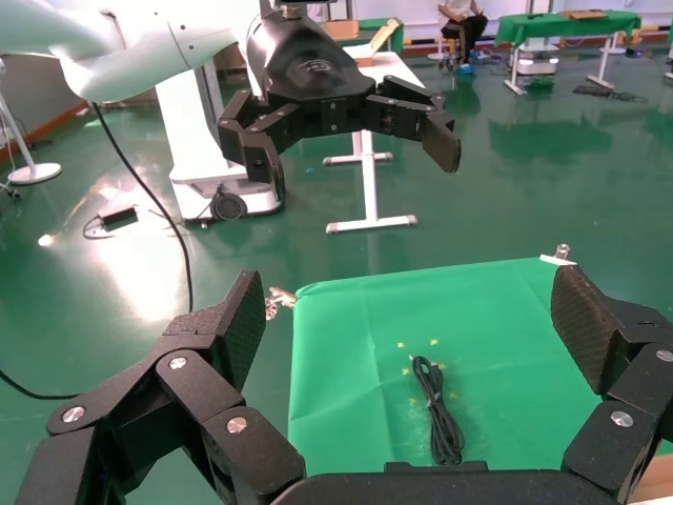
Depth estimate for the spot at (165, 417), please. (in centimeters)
9.9 cm
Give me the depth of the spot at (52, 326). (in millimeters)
1674 mm
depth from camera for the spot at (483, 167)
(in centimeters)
240.7 cm
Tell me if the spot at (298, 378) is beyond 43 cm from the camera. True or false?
True
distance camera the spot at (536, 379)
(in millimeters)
709 mm
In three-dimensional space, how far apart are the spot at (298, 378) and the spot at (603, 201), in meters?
1.849 m
